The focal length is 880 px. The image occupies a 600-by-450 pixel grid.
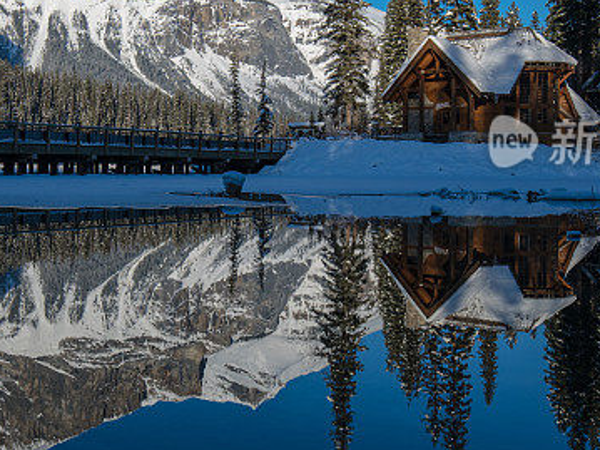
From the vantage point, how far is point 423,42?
56.5 metres

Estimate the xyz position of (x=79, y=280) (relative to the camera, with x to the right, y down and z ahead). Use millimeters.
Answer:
(-3193, 806, 12586)

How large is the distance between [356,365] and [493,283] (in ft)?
18.1

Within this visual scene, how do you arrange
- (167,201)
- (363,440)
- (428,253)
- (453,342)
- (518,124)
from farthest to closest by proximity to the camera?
(518,124), (167,201), (428,253), (453,342), (363,440)

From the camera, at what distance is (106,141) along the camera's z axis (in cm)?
5013

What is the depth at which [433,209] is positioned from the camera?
26252 mm

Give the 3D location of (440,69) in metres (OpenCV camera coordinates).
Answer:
(8.87, -9.96, 56.95)

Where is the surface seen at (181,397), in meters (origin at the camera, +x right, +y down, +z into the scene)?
(-0.97, 1.39, 7.21)

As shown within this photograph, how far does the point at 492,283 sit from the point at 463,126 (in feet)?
144

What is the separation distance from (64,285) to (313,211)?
16.9m

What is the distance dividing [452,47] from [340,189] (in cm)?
2080

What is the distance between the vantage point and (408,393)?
7501 millimetres

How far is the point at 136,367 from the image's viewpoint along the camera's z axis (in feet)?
26.0

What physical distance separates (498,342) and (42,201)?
22.0 meters

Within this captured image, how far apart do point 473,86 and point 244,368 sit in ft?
159

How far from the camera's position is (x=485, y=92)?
5399 centimetres

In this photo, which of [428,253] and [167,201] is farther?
[167,201]

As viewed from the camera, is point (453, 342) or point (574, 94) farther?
point (574, 94)

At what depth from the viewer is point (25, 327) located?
920cm

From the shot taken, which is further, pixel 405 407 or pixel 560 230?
pixel 560 230

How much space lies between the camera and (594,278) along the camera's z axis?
46.2ft

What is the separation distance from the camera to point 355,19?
6504 cm

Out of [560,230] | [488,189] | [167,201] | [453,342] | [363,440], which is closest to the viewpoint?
[363,440]
